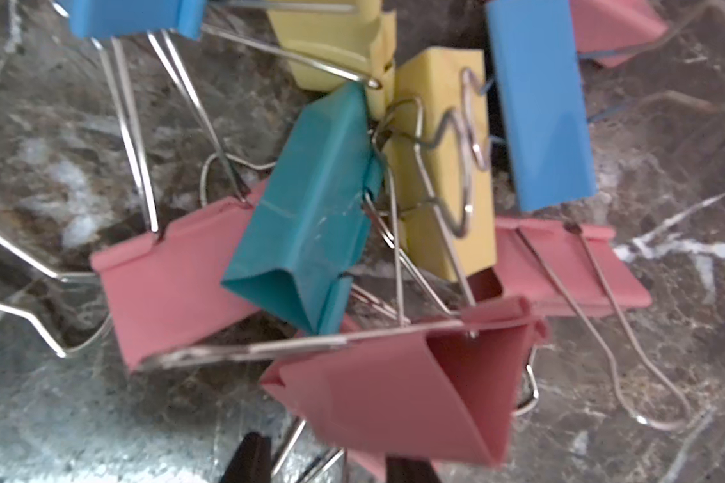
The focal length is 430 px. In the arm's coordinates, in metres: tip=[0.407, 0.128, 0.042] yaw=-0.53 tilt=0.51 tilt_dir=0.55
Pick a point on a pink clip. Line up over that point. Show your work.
Pink clip: pixel (398, 393)
Where the gripper would land: (300, 401)
Offset right in the picture: about 0.004 m
Offset up in the picture: about 0.025 m
Picture right, in the arm's axes = (cos(yaw), sin(yaw)) = (cos(-0.53), sin(-0.53)) = (0.863, -0.506)
Picture up, in the arm's axes = (-sin(yaw), cos(yaw)) = (0.506, 0.863)
Move = offset right * picture right + offset up * picture up = 0.004 * (0.863, -0.506) + 0.025 * (0.506, 0.863) = (0.016, 0.020) m
Target = tip + move = (0.407, 0.128) + (0.016, 0.020) = (0.423, 0.148) m
Distance to move = sqrt(0.016^2 + 0.020^2) = 0.026 m
Lined up already (within 0.02 m)? 0.026 >= 0.02, so no
